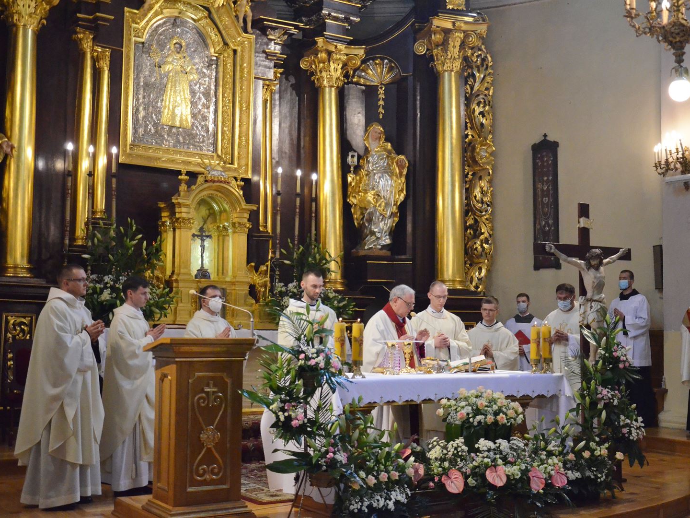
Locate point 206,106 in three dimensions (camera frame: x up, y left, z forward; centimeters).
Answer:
(187, 170, 1063)

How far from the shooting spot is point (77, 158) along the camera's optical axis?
380 inches

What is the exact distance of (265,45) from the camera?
11.1m

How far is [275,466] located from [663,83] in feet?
25.4

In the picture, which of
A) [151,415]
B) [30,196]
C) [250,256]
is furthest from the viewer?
[250,256]

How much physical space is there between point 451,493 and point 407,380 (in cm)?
82

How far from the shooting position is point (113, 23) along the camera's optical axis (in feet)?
32.6

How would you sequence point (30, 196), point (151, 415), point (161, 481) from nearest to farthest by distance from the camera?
point (161, 481)
point (151, 415)
point (30, 196)

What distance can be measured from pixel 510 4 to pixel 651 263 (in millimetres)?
4252

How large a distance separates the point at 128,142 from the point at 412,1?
4580 millimetres

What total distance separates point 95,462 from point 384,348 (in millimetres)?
2305

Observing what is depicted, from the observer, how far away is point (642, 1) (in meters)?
10.8

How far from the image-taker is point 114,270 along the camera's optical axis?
29.3ft

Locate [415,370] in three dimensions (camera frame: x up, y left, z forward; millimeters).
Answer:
(-844, -534, 6591)

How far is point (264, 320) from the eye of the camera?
10171 millimetres

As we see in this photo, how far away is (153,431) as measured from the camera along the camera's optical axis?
6651 mm

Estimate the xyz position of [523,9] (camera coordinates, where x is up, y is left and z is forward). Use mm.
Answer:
(3519, -2523, 12222)

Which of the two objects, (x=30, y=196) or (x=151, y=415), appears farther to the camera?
(x=30, y=196)

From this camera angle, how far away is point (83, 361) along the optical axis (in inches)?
240

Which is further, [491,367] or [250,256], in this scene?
[250,256]

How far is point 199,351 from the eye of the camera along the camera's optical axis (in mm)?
5134

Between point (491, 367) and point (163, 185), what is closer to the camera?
point (491, 367)

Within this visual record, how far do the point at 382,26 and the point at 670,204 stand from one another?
470cm
